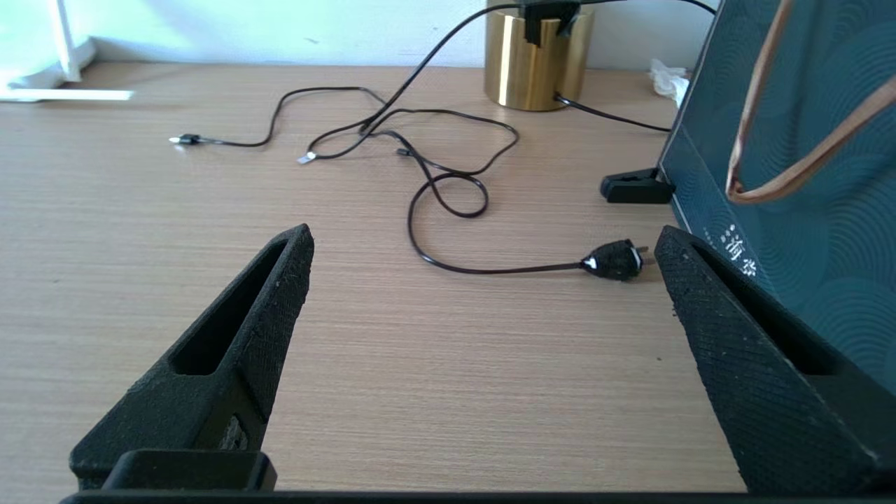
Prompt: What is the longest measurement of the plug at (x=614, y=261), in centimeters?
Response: Around 4.6 cm long.

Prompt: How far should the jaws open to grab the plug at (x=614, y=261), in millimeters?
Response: That'd be about 30 mm.

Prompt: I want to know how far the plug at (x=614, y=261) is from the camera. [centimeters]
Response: The camera is 34.5 cm from the plug at (x=614, y=261).

